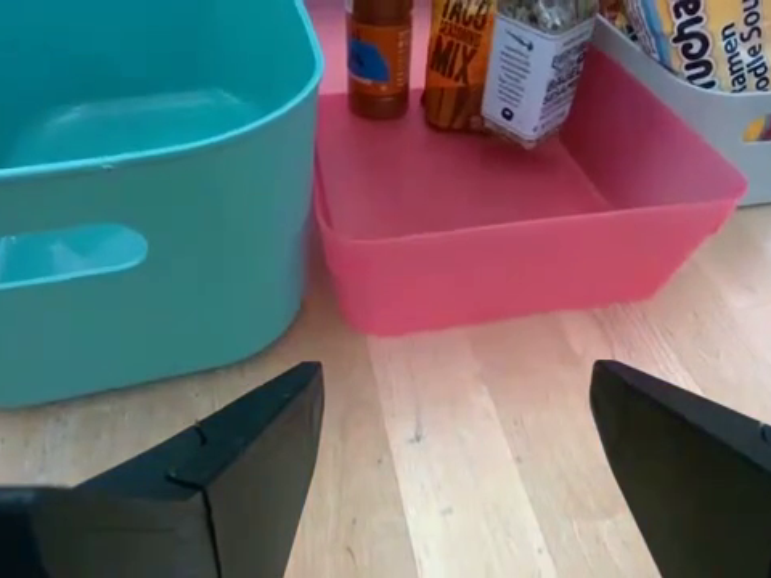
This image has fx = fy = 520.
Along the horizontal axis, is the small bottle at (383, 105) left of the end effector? Yep.
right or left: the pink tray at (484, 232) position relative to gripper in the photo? right
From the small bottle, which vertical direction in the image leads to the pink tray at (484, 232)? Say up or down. down
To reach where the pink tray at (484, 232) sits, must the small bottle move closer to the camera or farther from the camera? closer
